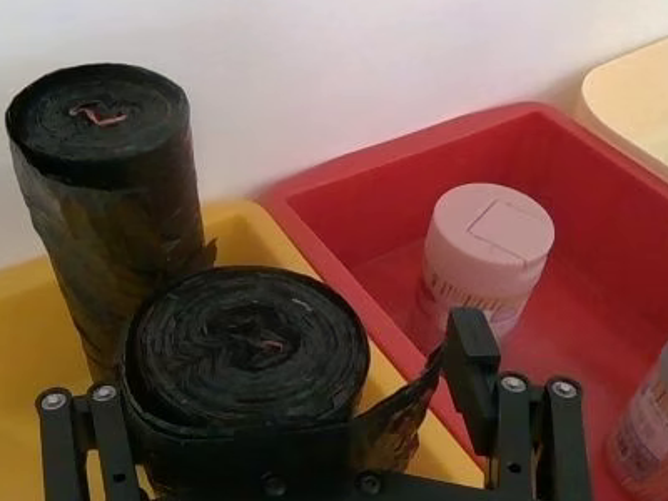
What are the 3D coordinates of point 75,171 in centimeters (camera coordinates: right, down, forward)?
(-6.2, -1.9, 15.4)

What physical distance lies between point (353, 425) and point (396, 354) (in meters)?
0.120

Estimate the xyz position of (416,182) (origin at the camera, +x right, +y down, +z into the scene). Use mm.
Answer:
(43, -35, 349)

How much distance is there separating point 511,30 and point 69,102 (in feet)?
0.839

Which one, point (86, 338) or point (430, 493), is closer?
point (430, 493)

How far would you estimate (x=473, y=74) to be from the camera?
35.4 centimetres

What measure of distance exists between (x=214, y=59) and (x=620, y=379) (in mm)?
247

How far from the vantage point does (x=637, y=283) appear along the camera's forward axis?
0.355m

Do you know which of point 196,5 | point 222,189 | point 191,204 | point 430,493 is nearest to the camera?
point 430,493

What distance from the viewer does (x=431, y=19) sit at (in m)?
0.311

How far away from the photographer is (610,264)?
0.366 meters

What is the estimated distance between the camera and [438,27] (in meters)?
0.317

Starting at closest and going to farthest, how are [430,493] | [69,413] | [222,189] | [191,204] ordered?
[430,493] < [69,413] < [191,204] < [222,189]

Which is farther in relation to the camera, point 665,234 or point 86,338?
point 665,234

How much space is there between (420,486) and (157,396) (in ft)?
0.184

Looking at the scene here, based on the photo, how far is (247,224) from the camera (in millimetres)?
290

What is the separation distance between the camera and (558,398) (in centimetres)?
14.8

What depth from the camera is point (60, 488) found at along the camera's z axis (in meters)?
0.123

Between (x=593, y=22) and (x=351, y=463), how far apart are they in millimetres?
353

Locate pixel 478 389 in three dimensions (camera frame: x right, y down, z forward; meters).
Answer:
(0.033, 0.032, 0.153)

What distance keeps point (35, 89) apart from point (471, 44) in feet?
0.758

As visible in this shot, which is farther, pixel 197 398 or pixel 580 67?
pixel 580 67

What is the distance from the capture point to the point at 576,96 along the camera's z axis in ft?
1.409
